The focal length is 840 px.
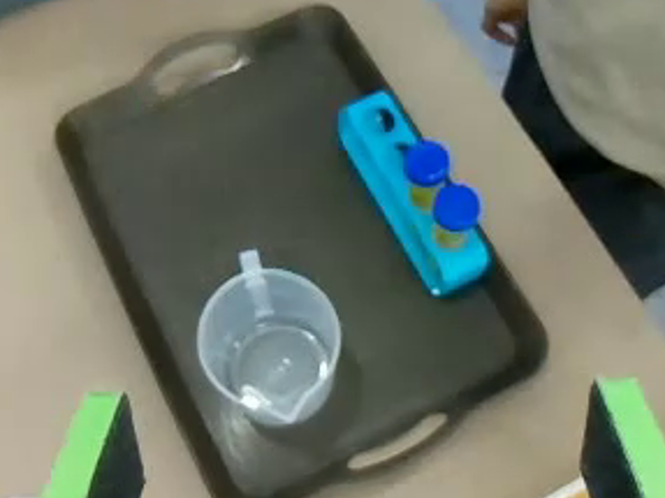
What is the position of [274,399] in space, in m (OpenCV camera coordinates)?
(-0.045, 0.118, 0.654)

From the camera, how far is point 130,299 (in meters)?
0.667

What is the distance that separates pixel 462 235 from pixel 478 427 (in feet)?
0.505

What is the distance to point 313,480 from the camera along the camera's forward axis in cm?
62.7

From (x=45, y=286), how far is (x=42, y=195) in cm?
8.6

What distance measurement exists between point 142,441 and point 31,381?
0.355ft

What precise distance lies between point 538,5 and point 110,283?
471 millimetres

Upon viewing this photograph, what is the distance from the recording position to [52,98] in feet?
2.488

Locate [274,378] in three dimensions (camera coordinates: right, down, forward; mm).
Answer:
(-46, 103, 662)

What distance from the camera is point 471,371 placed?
663mm

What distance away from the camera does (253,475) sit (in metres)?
0.636

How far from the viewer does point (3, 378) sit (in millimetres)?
665

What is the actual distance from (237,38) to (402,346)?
0.314 m

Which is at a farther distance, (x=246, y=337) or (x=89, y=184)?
(x=89, y=184)

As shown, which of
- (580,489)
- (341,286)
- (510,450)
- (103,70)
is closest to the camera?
(580,489)

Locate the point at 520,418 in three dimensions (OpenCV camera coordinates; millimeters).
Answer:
(148, 136, 651)

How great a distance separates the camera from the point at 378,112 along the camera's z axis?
0.689 meters

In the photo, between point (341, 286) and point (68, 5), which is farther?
point (68, 5)

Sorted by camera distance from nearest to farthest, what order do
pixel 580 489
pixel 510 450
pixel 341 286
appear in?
pixel 580 489
pixel 510 450
pixel 341 286

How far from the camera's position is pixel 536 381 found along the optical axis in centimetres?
66.2

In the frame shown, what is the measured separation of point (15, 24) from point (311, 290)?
453mm

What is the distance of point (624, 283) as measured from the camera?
68.9 cm

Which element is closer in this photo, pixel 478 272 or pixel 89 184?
pixel 478 272
